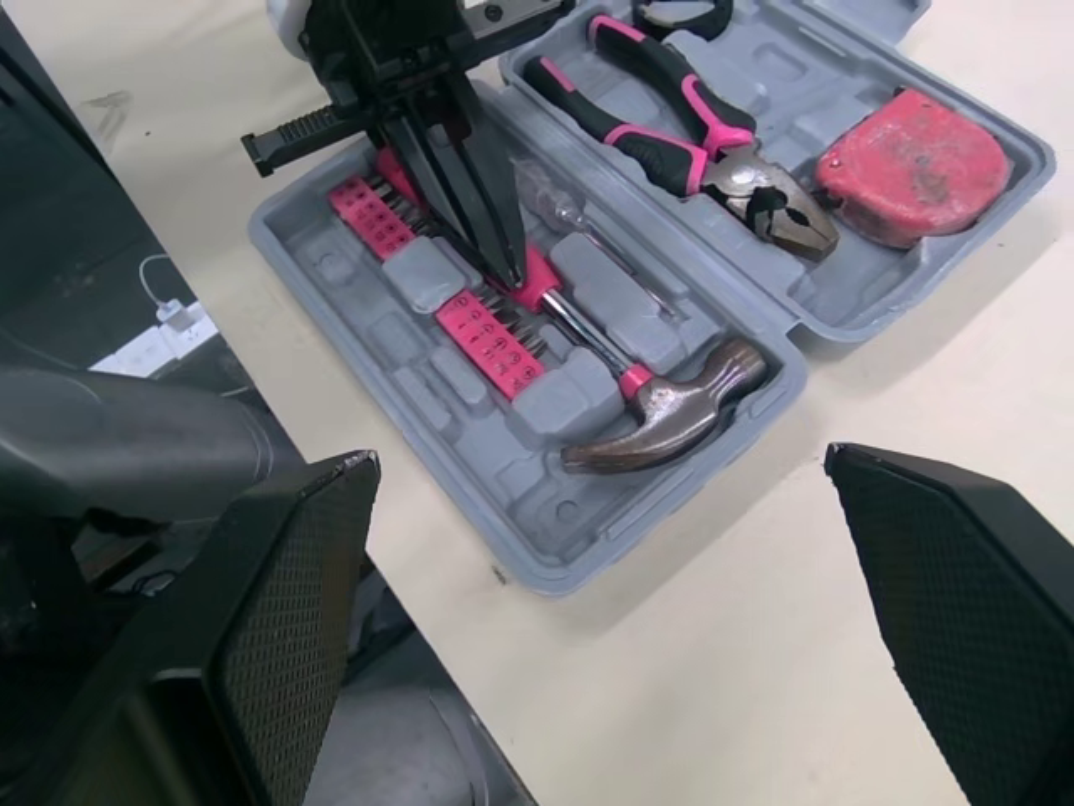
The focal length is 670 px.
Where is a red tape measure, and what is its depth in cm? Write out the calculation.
Location: (915, 160)
Edges: (856, 229), (967, 119)
Size in the image = sqrt((967 - 856)^2 + (229 - 119)^2) = 156 px
Actual size ≈ 5.9 cm
Depth = focal length * actual size / size in the image = 670 * 5.9 / 156 = 25.3 cm
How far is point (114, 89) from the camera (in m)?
0.34
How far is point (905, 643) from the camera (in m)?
0.08
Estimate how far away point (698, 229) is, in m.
0.25
